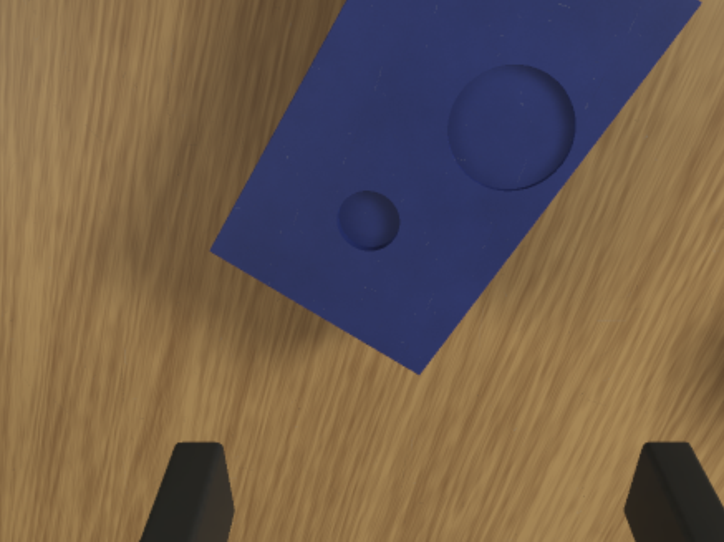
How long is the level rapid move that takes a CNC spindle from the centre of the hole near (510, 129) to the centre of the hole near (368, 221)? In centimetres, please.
6.9
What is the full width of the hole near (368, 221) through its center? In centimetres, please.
2.7
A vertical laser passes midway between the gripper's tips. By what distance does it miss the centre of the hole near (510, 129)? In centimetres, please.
5.6
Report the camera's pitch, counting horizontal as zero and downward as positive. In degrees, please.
66
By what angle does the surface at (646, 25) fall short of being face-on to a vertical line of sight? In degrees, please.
0
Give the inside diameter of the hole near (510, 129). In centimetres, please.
5.0
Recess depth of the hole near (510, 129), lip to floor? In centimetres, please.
0.3
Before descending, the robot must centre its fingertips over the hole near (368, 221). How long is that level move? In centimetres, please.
3.3
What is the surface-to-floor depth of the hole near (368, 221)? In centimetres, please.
0.5
